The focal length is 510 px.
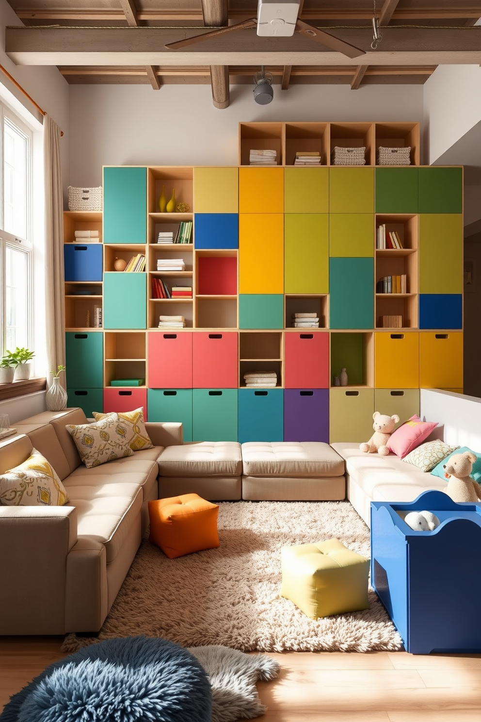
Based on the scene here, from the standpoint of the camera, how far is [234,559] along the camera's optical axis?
2650mm

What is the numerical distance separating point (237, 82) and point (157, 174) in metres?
1.14

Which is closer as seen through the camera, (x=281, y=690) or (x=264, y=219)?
(x=281, y=690)

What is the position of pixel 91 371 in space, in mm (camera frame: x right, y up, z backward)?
(-1323, -97, -4539)

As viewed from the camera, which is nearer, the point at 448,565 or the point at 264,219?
the point at 448,565

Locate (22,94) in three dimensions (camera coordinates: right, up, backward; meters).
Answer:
(-1.58, 1.93, -3.71)

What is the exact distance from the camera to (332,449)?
3906 mm

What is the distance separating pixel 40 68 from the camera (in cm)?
411

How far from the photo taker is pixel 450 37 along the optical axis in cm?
351

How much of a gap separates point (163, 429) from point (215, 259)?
177cm

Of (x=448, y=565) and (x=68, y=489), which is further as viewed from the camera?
(x=68, y=489)

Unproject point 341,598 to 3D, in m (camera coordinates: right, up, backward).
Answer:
(0.41, -0.97, -2.10)

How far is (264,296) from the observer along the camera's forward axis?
177 inches

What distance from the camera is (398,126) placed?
179 inches

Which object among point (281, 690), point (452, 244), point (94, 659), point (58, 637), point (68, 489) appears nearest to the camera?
point (94, 659)

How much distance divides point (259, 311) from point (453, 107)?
2.25 meters

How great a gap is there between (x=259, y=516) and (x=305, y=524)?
0.32 metres

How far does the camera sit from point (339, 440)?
4.51 m

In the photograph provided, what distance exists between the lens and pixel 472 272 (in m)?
6.20

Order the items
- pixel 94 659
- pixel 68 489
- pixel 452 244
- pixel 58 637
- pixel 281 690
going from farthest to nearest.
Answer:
pixel 452 244 → pixel 68 489 → pixel 58 637 → pixel 281 690 → pixel 94 659

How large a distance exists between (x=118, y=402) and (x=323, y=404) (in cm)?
182

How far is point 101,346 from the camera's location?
14.9 feet

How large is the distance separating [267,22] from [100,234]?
102 inches
